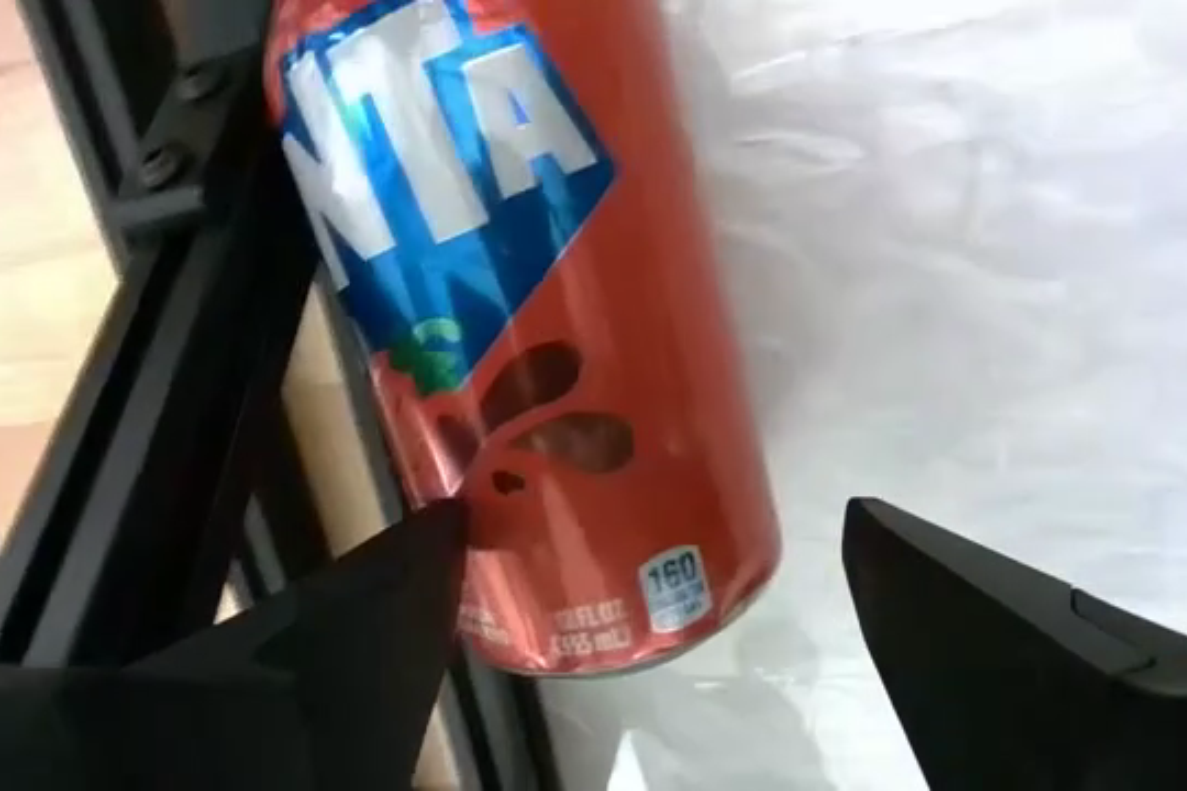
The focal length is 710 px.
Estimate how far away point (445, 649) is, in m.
0.094
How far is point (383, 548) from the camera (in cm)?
8.4
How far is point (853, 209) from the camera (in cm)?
13.9
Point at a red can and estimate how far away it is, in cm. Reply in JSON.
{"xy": [533, 330], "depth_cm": 9.5}
